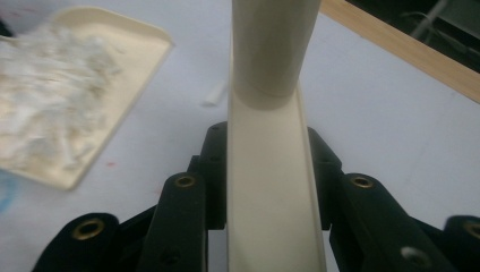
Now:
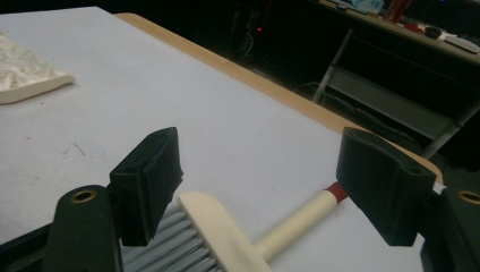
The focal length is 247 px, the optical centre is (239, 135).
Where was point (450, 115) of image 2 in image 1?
out of view
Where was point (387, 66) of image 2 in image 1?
out of view
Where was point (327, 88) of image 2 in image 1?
[438, 22]
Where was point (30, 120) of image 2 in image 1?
[108, 131]
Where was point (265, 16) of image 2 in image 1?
out of view
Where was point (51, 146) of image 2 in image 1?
[140, 180]
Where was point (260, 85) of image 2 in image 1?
[399, 46]
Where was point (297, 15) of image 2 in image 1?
out of view
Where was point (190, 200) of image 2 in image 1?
out of view
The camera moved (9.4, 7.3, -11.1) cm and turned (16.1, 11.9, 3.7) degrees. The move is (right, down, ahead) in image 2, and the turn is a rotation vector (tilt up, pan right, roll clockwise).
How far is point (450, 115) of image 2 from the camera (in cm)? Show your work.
In image 1: out of view, so can't triangulate
Estimated depth ≈ 132.0 cm
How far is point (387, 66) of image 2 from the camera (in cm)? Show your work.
In image 1: out of view, so can't triangulate
Estimated depth ≈ 138.5 cm
